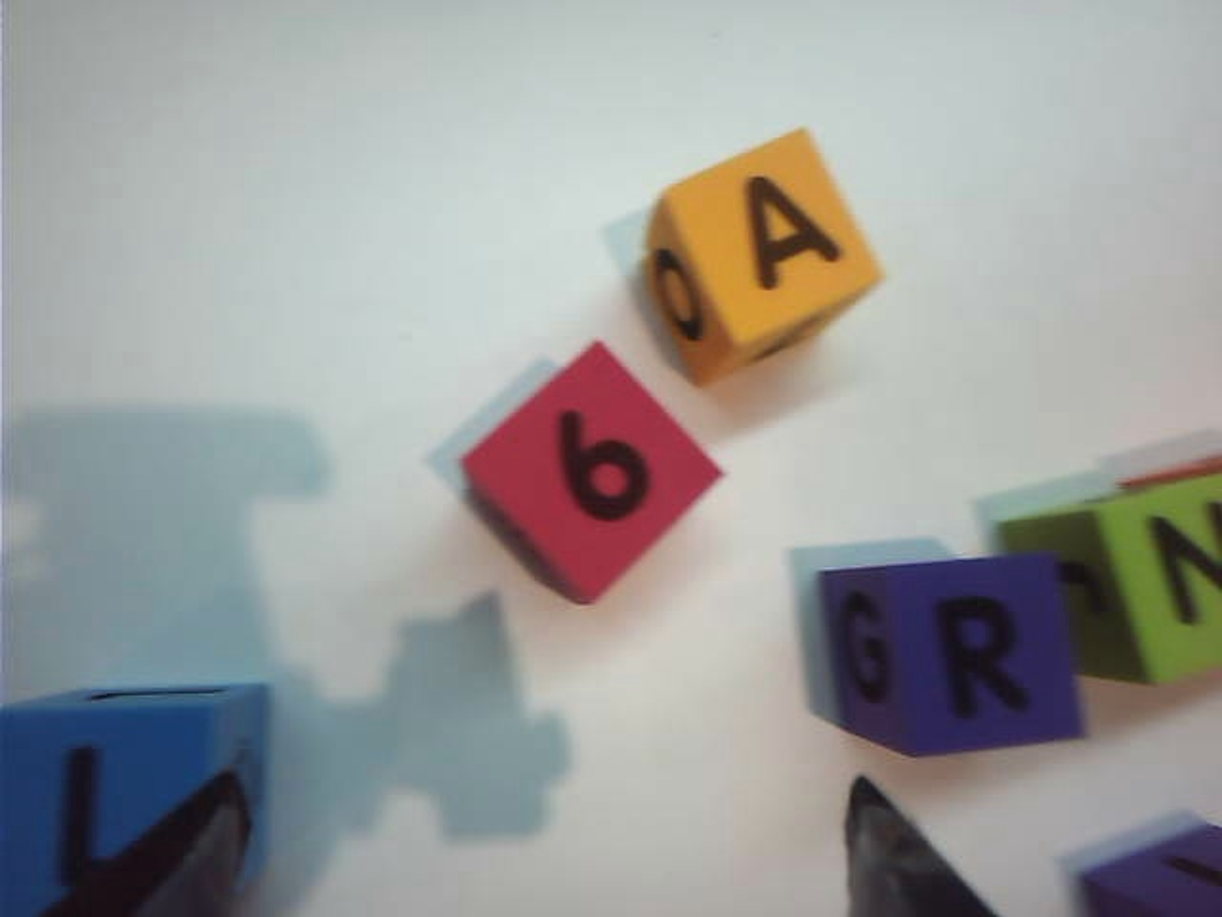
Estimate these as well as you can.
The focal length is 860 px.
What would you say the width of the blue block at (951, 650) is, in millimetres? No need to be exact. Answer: 67
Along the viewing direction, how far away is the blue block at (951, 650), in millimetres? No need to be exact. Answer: 233
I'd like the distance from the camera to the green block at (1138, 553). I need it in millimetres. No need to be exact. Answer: 246
